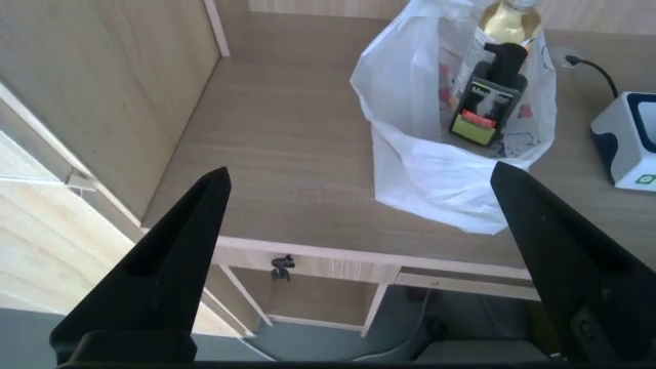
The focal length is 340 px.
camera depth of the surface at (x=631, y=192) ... 41.6 cm
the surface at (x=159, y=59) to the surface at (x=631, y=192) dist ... 58.4 cm
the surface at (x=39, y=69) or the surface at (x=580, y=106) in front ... The surface at (x=39, y=69)
